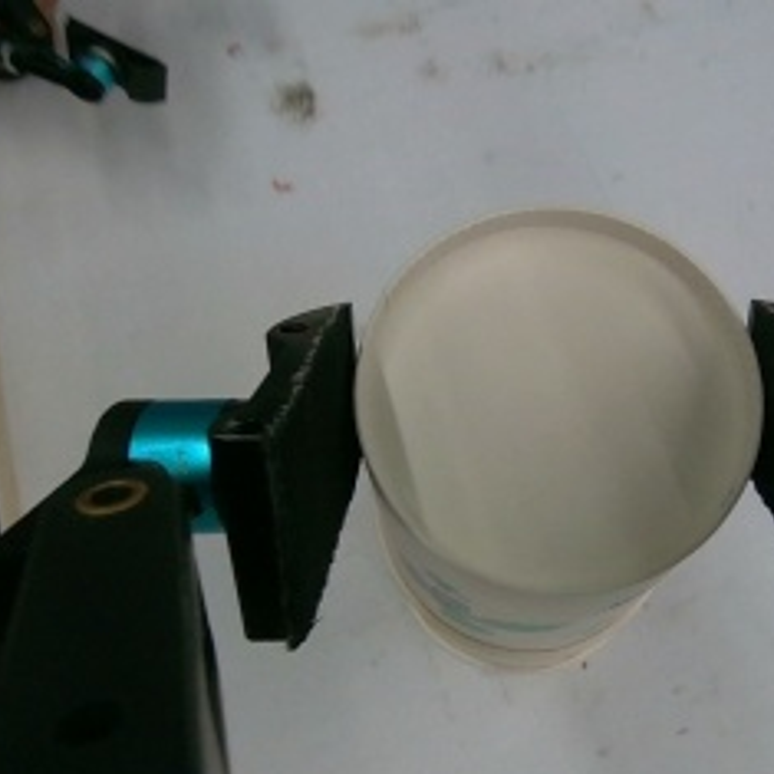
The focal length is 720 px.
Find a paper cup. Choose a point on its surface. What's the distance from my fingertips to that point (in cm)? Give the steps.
Where the fingertips would meet: at (549, 436), depth ≈ 11.2 cm
Paper cup: at (558, 393), depth ≈ 10.0 cm
Ahead = object depth − fingertip depth = 10.0 − 11.2 = -1.2 cm
Right of the fingertips ≈ 0.0 cm
Down from the fingertips ≈ -0.7 cm
Distance = √(ahead² + right² + down²) = √((-1.2)² + 0.0² + (-0.7)²) = 1.4 cm
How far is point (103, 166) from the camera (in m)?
0.362
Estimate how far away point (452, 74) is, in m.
0.392
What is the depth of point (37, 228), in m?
0.348
